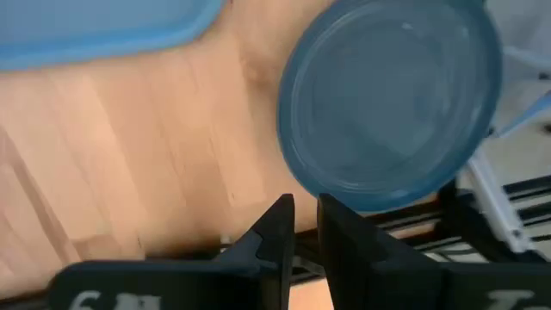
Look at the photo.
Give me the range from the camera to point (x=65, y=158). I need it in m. 0.289 m
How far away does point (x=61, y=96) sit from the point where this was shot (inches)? 10.5 in
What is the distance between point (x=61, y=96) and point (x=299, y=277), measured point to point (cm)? 34.4 cm
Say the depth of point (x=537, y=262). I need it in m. 0.289 m
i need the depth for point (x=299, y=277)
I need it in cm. 37.7 cm
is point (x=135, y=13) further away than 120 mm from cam Yep
